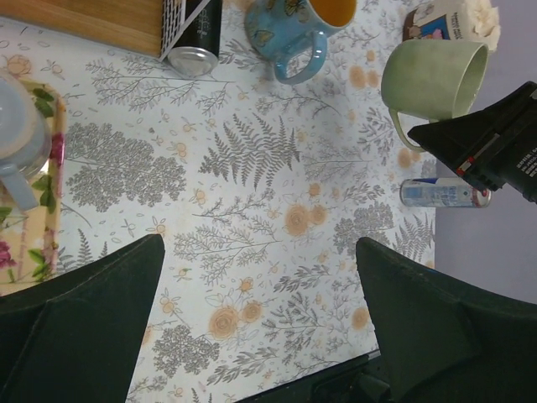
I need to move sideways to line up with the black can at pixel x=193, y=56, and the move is 7.1cm to the left.
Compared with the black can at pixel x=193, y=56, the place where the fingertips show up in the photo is lower.
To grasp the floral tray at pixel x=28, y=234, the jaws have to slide left.
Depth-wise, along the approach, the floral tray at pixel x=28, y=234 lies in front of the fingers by 8.7cm.
